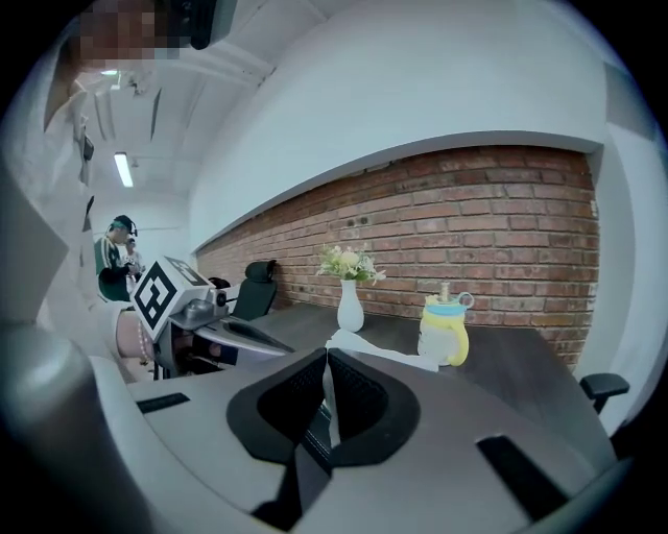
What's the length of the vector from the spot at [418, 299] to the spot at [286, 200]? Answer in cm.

97.8 centimetres

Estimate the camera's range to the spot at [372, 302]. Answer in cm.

73.3 centimetres

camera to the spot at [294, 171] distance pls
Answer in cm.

72.0 centimetres

